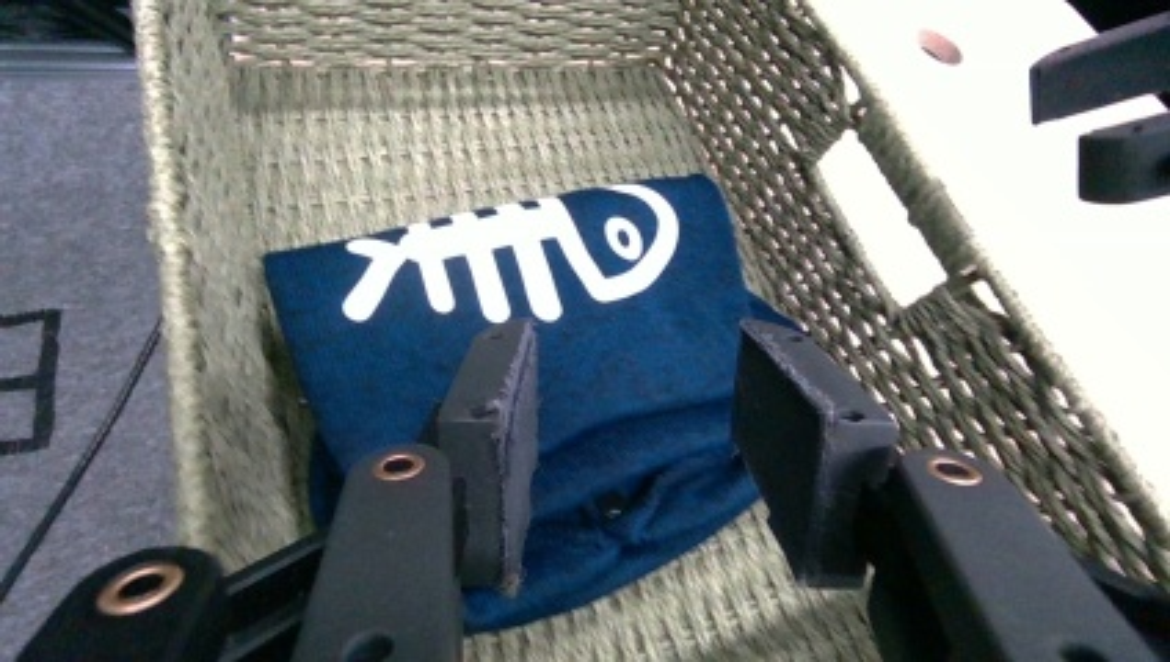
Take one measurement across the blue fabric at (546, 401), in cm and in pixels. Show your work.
Actual size: about 15.6 cm
Endpoints: (507, 208), (587, 603)
Size in the image = sqrt((587 - 507)^2 + (603 - 208)^2) = 403 px
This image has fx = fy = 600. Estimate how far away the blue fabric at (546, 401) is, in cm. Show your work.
Distance from the camera = focal length * actual size / size in the image = 600 * 15.6 / 403 = 23.2 cm
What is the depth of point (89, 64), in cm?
104.7
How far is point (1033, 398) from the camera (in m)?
0.212
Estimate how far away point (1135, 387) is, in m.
0.388
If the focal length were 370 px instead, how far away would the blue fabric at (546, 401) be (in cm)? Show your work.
Distance from the camera = focal length * actual size / size in the image = 370 * 15.6 / 403 = 14.3 cm
